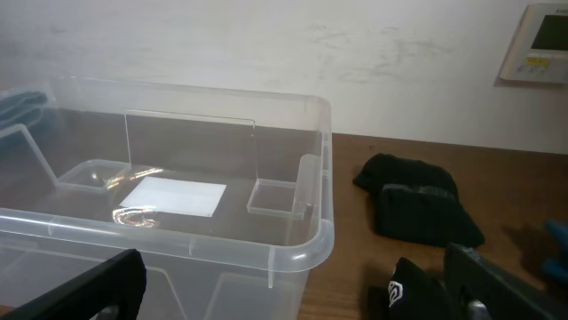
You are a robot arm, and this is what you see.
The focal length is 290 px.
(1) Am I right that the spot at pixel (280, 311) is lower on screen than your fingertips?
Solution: Yes
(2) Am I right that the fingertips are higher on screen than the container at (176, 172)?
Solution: No
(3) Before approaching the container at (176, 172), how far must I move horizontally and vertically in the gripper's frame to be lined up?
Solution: Left 16.6 cm, then down 13.3 cm
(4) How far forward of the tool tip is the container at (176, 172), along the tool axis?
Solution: 32.5 cm
